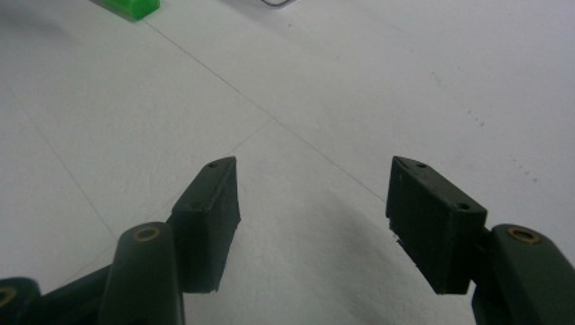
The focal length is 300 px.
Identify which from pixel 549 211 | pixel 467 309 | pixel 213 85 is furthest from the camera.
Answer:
pixel 213 85

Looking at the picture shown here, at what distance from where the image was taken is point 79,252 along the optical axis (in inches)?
4.87

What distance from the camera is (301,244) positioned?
0.124 m

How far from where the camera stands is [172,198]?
13.6cm

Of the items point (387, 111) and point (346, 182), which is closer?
point (346, 182)

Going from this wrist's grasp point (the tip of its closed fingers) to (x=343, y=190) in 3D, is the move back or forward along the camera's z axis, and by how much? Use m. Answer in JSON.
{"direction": "forward", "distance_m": 0.024}

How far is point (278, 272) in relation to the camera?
0.118 metres

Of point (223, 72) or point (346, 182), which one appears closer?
point (346, 182)

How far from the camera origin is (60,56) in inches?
7.47

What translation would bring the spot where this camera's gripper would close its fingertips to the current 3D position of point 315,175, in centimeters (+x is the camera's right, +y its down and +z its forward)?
(0.5, 0.0, 2.9)

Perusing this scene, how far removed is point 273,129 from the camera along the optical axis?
0.156m

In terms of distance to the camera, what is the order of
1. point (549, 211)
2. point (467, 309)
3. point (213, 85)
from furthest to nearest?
point (213, 85) → point (549, 211) → point (467, 309)

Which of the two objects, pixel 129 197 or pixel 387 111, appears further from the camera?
pixel 387 111

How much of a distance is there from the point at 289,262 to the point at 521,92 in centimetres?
16.1

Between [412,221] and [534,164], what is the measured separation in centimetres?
10.4

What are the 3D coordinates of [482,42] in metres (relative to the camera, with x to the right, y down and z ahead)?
(0.126, -0.078, 0.190)

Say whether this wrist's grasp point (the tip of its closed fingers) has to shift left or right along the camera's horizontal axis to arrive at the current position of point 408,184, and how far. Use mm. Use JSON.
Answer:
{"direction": "right", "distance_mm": 26}

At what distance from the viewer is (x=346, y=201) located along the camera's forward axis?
134mm

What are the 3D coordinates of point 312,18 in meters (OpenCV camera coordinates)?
(0.018, -0.101, 0.206)

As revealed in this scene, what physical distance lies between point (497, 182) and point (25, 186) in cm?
22.5

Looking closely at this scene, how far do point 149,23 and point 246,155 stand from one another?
134mm

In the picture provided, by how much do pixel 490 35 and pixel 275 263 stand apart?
0.200 meters

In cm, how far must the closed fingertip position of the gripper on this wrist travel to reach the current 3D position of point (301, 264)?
3.6

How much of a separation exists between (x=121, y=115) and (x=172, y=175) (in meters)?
0.053

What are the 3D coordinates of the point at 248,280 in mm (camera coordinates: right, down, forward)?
(-15, 47, 116)

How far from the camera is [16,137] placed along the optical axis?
0.156 m

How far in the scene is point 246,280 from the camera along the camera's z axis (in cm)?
11.7
